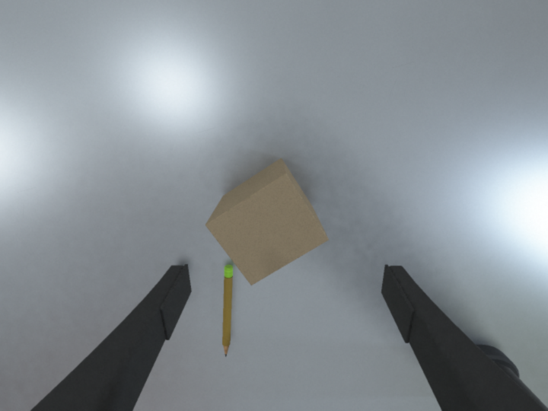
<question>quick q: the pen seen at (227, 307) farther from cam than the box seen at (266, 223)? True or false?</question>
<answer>True.</answer>
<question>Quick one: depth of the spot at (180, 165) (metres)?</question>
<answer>0.304</answer>
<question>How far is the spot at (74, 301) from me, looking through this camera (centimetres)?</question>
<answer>34.6</answer>
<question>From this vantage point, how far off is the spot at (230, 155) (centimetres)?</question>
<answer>30.2</answer>
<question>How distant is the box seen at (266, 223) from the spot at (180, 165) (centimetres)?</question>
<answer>13.2</answer>
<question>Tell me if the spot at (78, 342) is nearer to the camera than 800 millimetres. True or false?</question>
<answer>True.</answer>
